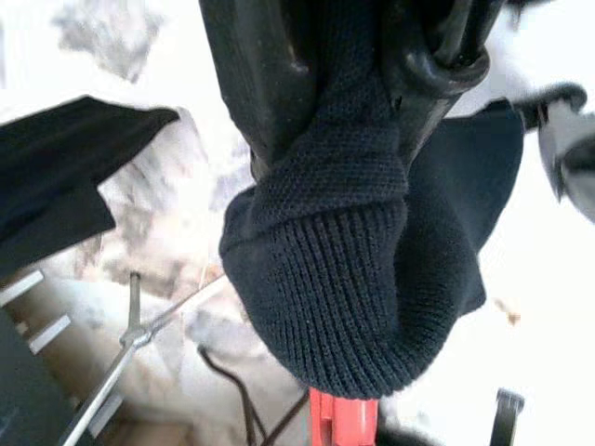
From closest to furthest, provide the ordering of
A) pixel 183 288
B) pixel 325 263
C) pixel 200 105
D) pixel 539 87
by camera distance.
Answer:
pixel 325 263
pixel 539 87
pixel 200 105
pixel 183 288

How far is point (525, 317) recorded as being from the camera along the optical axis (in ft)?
2.815

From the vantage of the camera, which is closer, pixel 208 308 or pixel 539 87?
pixel 539 87

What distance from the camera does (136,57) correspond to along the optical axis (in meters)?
0.809

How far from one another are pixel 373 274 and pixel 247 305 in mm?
30

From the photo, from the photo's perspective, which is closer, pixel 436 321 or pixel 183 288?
pixel 436 321

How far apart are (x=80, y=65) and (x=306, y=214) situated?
1.015 metres

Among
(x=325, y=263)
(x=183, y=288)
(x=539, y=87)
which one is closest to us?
(x=325, y=263)

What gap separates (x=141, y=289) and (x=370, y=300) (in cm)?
114.8

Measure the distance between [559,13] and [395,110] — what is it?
0.762 meters

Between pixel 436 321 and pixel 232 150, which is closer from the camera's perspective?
pixel 436 321

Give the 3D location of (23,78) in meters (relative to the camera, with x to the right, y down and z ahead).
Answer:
(-0.672, -0.378, 0.897)

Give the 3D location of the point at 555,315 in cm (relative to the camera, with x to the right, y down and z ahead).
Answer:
(60.1, 19.6, 83.7)

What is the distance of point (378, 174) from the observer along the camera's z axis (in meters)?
0.057

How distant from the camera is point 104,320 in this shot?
3.922 ft

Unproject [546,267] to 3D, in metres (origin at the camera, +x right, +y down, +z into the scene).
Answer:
(0.548, 0.079, 0.791)

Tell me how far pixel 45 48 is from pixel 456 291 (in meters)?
1.088

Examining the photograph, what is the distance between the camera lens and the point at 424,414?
110.1 centimetres

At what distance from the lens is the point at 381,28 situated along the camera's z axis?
0.056 metres

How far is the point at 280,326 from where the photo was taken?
0.216 feet

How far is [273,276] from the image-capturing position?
64 millimetres

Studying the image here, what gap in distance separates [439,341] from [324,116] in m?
0.044

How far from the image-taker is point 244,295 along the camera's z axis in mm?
77
